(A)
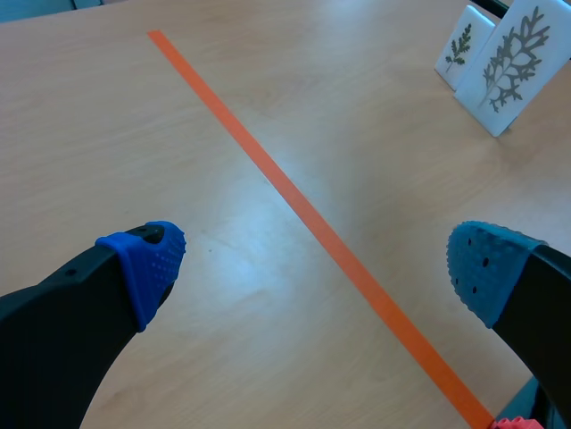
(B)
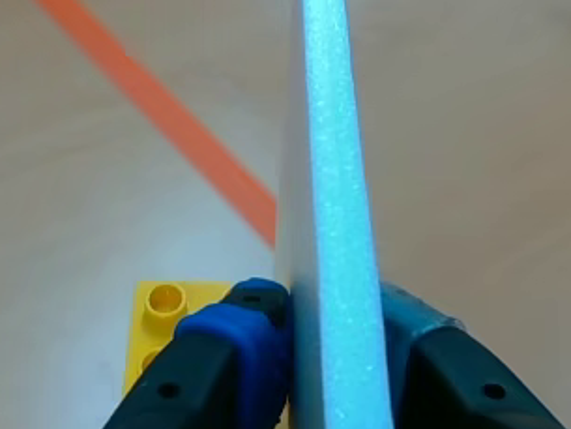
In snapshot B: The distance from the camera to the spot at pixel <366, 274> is 3.3 in.
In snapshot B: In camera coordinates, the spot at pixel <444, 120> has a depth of 14.1 in.
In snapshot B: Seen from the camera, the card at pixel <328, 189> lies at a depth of 3.6 in.
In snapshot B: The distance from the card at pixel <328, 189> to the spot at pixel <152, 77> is 10.5 in.
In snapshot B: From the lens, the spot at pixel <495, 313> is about 11.4 in away.
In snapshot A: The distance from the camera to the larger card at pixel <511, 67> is 15.5 in.
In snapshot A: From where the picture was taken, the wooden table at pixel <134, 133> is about 14.5 in away.
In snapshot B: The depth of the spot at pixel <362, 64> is 14.8 in.
